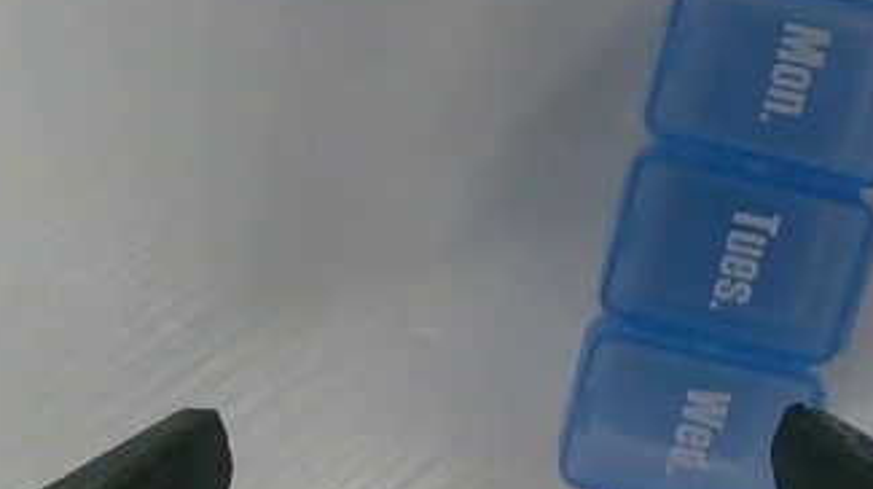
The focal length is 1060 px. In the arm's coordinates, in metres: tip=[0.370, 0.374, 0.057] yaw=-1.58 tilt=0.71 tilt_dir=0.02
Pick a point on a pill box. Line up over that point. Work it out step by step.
Pill box: pixel (791, 71)
Where the gripper would land: (508, 360)
Gap right in the picture ≈ 0.044 m
Gap up in the picture ≈ 0.050 m
Picture right, in the arm's axes = (cos(yaw), sin(yaw)) = (cos(-1.58), sin(-1.58)) = (-0.009, -1.000)
Picture up, in the arm's axes = (-sin(yaw), cos(yaw)) = (1.000, -0.009)
Move = gap right × picture right + gap up × picture up = 0.044 × (-0.009, -1.000) + 0.050 × (1.000, -0.009) = (0.050, -0.044) m
Goal = tip + move = (0.370, 0.374) + (0.050, -0.044) = (0.420, 0.330) m
Distance to move = √(0.050² + (-0.044)²) = 0.067 m
Lined up already (within 0.02 m)? 0.067 ≥ 0.02, so no
